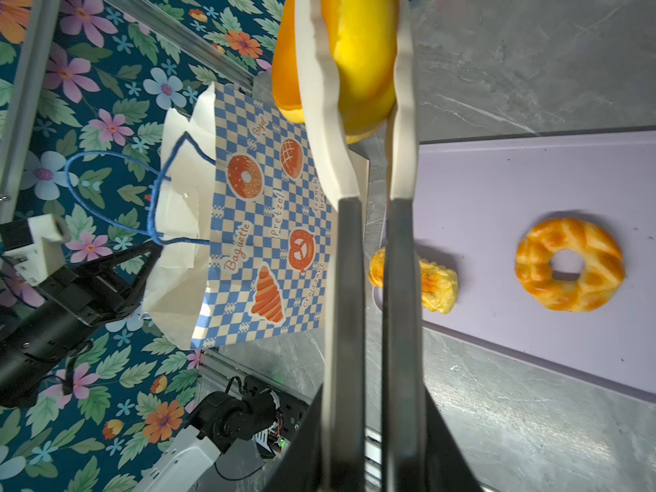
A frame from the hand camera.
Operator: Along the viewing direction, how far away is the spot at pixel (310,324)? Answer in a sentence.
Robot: It's about 16.2 in away.
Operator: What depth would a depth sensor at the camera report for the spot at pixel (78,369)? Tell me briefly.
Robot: Depth: 26.2 in.
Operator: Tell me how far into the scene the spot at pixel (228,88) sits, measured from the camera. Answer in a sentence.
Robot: The spot at pixel (228,88) sits about 13.2 in away.
